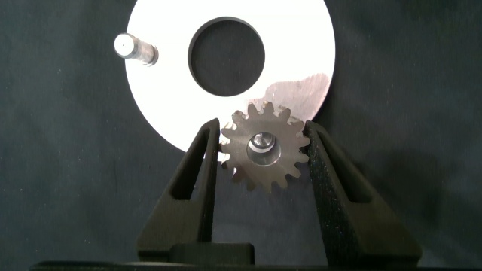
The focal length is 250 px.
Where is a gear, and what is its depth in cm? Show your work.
Pixel: (261, 160)
Opposite edges: (265, 102), (265, 190)
Apparent span = 190 - 102 = 88 px
Actual span ~ 4.0 cm
Distance = focal length * actual span / apparent span = 250 * 4.0 / 88 = 11.4 cm
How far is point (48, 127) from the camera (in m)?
0.182
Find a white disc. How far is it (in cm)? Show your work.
Pixel: (290, 22)
Opposite edges: (127, 75), (331, 75)
Apparent span = 331 - 127 = 204 px
Actual span ~ 13.3 cm
Distance = focal length * actual span / apparent span = 250 * 13.3 / 204 = 16.3 cm
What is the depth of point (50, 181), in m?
0.188
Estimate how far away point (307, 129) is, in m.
0.118
